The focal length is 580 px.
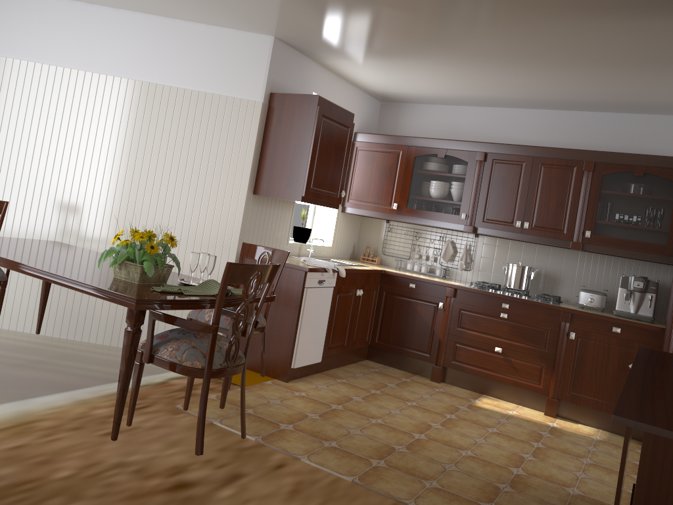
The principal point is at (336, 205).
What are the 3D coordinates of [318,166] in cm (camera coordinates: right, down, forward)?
(-13, -29, 425)

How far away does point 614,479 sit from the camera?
127 inches

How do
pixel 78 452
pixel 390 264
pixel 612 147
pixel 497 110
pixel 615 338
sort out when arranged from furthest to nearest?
pixel 390 264 → pixel 497 110 → pixel 612 147 → pixel 615 338 → pixel 78 452

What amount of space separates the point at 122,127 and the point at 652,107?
4044 millimetres

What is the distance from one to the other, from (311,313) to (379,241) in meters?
1.79

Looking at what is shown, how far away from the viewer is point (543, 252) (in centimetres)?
503

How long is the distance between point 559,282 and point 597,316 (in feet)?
2.44

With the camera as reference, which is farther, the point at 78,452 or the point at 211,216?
the point at 211,216

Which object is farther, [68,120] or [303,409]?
[68,120]

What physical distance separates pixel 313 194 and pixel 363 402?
148cm

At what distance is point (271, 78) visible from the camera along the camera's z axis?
4.38 metres

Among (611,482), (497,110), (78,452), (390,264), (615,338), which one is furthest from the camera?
(390,264)

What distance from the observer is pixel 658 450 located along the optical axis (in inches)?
86.1

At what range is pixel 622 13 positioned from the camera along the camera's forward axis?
2.96 metres

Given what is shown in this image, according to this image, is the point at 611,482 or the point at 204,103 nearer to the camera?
the point at 611,482

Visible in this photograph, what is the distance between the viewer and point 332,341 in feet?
14.8

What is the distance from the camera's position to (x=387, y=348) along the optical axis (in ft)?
16.5

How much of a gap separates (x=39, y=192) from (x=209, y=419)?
7.34ft

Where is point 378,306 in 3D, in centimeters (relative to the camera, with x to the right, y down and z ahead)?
(37, 88, 510)

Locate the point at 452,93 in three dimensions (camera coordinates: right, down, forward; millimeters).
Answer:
(1020, -993, 5110)

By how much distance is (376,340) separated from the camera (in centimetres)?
508

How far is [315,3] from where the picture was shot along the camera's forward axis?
11.6 feet

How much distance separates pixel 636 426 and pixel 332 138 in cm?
322
